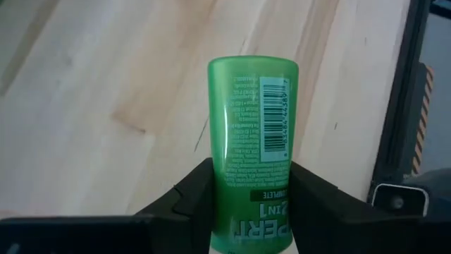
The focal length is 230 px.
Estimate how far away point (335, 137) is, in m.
0.197
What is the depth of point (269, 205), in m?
0.084
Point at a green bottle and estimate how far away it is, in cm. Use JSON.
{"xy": [252, 80], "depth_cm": 8.1}
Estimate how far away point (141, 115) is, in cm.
19.1
